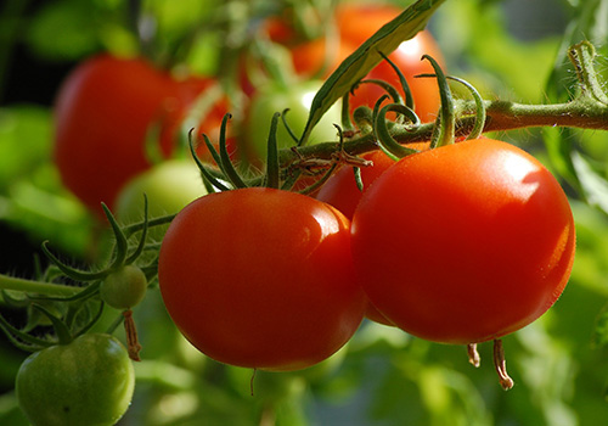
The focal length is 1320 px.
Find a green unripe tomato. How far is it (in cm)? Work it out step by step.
Pixel: (292, 117)
Edges: (247, 122), (339, 110)
Span in the image = √((339 - 247)² + (122 - 110)²) = 93 px
Physical span ≈ 4.2 cm
Depth = focal length × physical span / span in the image = 1320 × 4.2 / 93 = 59.6 cm
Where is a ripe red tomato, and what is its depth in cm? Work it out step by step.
Pixel: (463, 241)
Edges: (354, 261), (573, 222)
Span in the image = √((573 - 354)² + (261 - 222)²) = 222 px
Physical span ≈ 6.3 cm
Depth = focal length × physical span / span in the image = 1320 × 6.3 / 222 = 37.5 cm
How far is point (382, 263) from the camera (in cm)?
37.8
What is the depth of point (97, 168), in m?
0.675
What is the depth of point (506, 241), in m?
0.372
